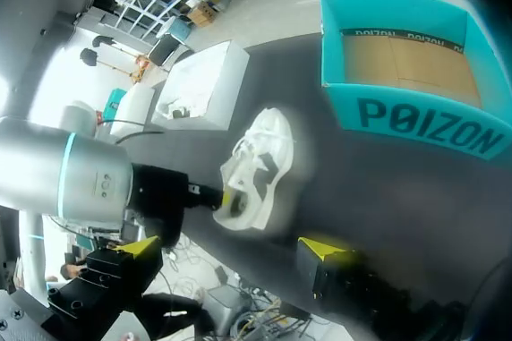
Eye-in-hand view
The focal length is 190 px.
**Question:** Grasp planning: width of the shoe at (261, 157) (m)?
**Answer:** 0.12 m

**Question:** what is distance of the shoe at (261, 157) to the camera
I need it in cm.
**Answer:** 39 cm

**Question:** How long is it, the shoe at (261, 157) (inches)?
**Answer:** 11 in

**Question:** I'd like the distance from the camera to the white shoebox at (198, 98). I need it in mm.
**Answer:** 655 mm

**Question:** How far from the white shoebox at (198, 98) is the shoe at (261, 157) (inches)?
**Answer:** 16 in

